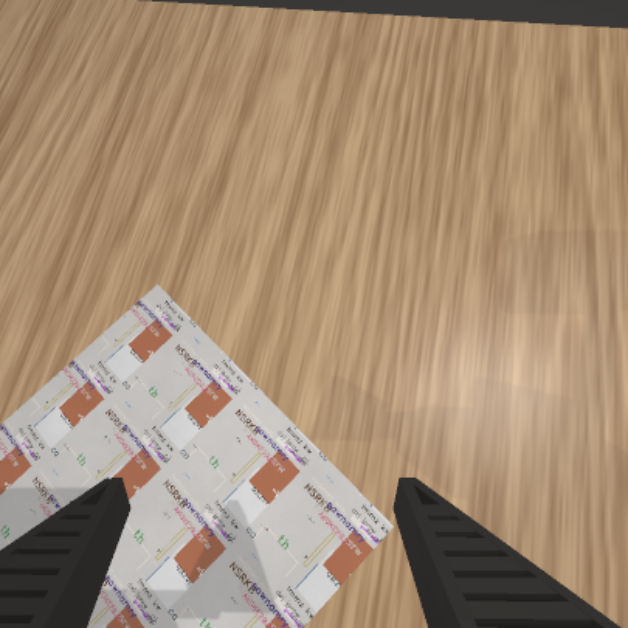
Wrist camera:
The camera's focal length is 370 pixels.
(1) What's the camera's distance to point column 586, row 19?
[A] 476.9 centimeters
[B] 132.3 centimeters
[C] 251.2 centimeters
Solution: [B]
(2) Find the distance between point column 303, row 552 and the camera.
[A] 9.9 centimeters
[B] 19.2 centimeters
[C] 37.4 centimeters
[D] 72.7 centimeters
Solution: [B]
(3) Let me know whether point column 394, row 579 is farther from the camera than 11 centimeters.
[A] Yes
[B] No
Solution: [A]
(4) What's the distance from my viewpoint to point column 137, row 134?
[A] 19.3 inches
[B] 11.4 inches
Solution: [B]
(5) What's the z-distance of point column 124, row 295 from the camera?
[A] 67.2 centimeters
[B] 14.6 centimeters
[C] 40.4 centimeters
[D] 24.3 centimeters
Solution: [D]
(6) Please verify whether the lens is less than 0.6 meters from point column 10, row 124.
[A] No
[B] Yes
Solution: [B]
